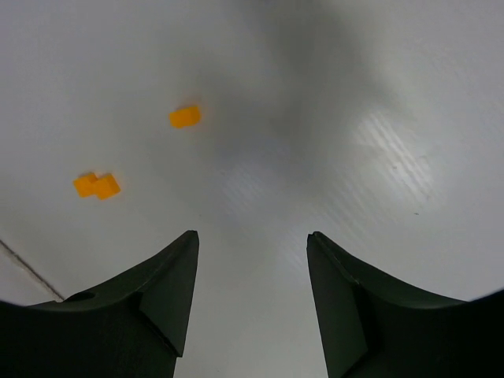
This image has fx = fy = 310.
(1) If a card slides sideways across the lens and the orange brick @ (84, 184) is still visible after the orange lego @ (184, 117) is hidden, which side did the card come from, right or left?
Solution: right
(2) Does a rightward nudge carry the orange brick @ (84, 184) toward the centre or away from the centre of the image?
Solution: toward the centre
